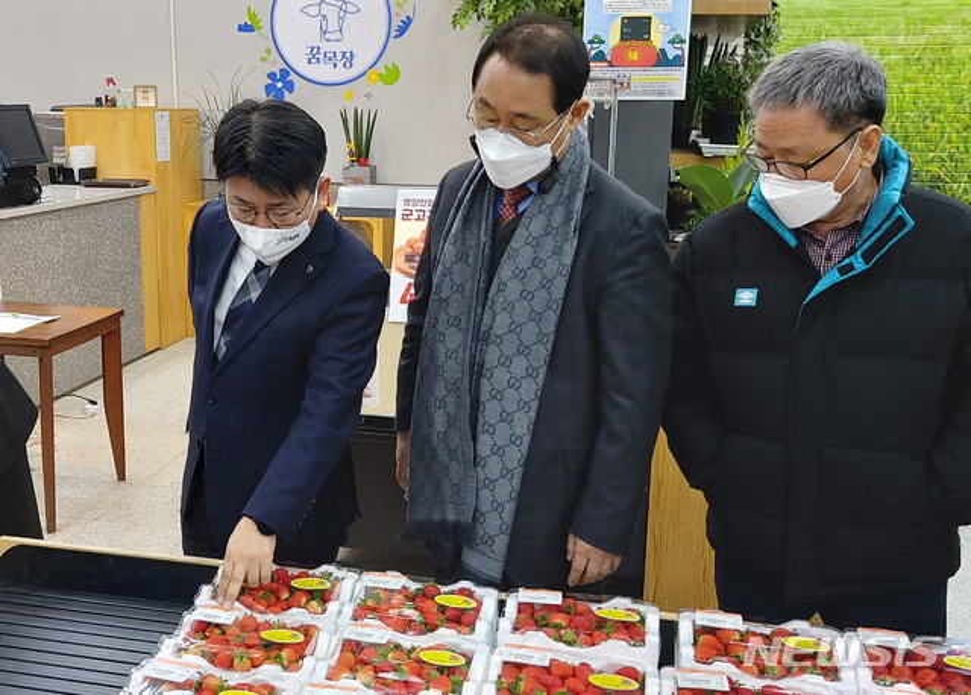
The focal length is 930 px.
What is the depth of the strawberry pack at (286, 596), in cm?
142.5
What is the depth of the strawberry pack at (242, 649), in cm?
130.8
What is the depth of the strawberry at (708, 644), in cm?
132.4
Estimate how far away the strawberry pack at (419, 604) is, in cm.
138.8
